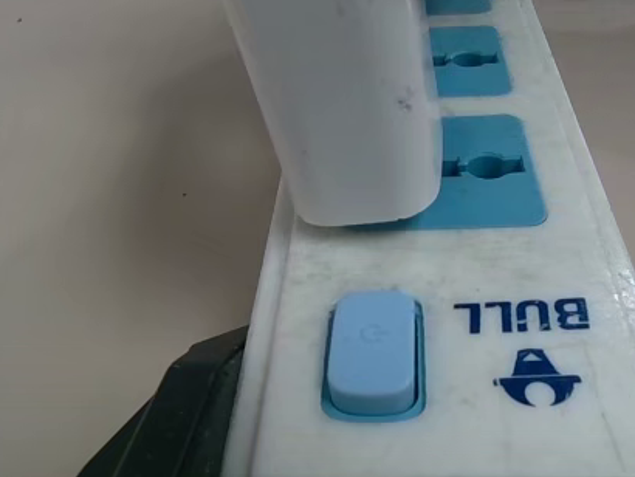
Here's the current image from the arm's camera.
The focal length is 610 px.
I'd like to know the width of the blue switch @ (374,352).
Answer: Roughly 0.5in
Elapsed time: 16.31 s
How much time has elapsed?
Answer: The elapsed time is 16.31 s.
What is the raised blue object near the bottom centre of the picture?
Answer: It is a rocker-style power switch.
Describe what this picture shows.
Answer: A white power strip with blue sockets lies on a pale surface, with a white block-shaped object over some of its sockets and a dark object at the lower left.
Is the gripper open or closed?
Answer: Can't tell from this view.
